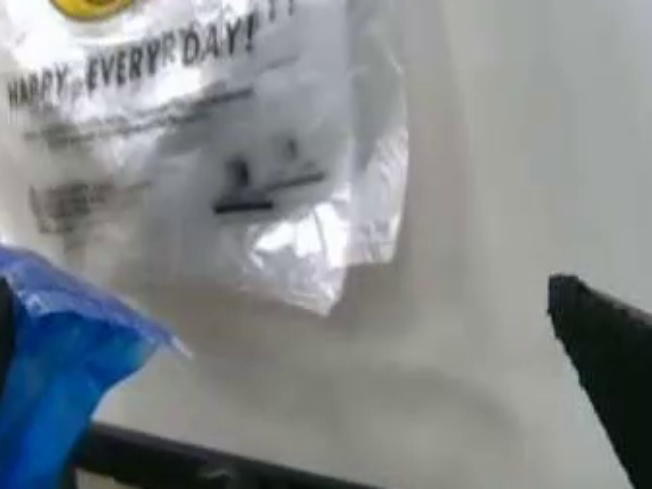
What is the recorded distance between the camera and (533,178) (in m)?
0.396

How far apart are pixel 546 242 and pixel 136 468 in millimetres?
418

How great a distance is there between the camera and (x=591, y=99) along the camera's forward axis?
0.376 meters

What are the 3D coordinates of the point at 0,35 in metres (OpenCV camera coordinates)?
(-0.239, -0.116, 0.434)

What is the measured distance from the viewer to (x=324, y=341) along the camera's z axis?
0.481 meters

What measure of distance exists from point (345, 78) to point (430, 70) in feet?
0.265

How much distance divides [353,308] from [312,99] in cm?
15.2

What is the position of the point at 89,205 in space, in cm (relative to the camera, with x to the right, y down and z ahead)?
(-16.5, -2.1, 42.0)

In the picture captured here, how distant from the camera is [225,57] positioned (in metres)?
0.358

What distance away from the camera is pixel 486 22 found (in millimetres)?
383

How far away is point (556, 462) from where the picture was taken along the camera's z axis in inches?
17.22

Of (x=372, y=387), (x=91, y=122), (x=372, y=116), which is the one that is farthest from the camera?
(x=372, y=387)

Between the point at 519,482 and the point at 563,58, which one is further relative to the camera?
the point at 519,482

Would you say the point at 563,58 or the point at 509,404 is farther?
the point at 509,404

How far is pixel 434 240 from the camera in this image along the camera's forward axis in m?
0.427

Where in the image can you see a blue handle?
(20, 377)

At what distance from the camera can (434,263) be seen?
0.431m

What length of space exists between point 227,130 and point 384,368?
183mm
